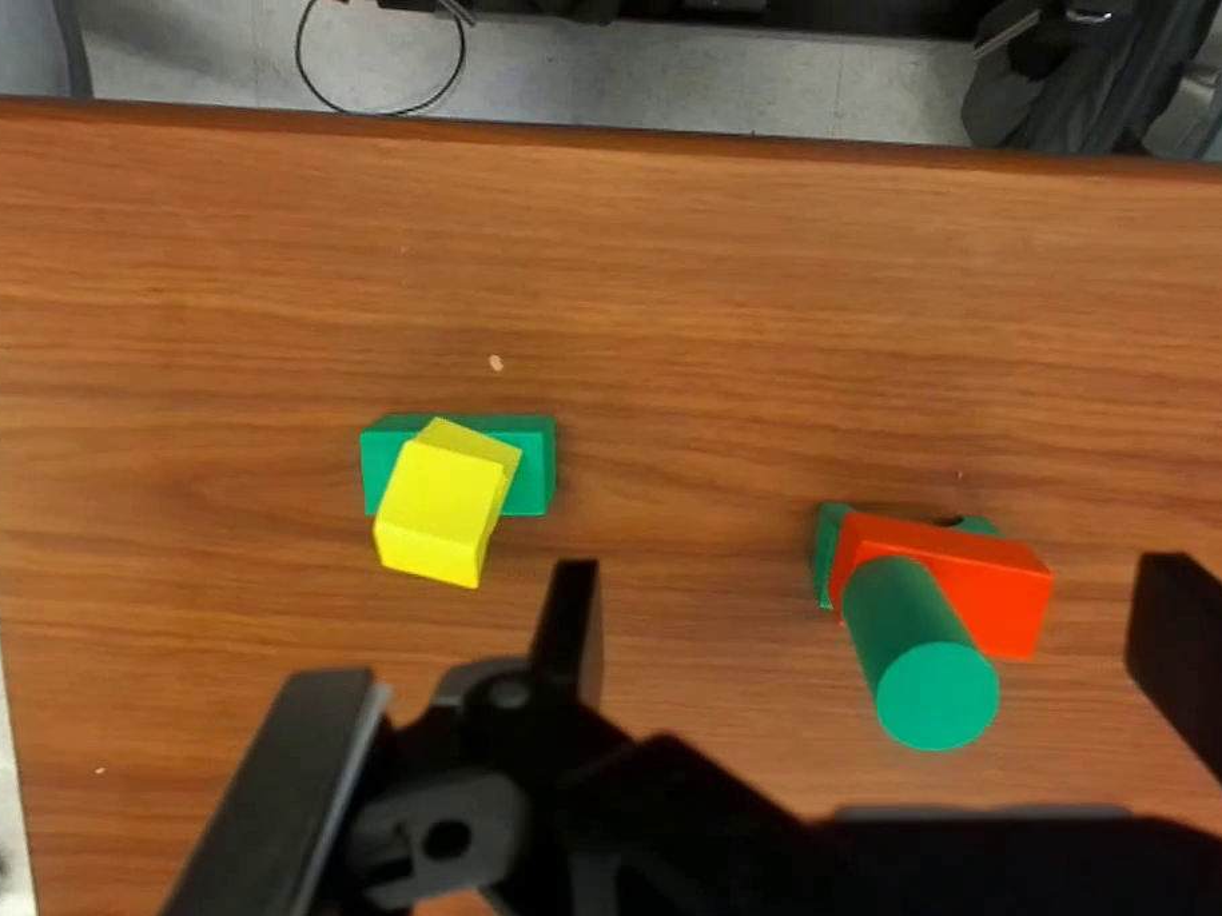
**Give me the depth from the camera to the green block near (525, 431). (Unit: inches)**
12.8 inches

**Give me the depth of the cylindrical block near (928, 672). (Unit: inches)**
9.5 inches

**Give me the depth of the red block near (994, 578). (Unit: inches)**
11.8 inches

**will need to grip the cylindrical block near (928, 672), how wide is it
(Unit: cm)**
2.9 centimeters

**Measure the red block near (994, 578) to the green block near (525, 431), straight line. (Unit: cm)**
15.7 centimeters

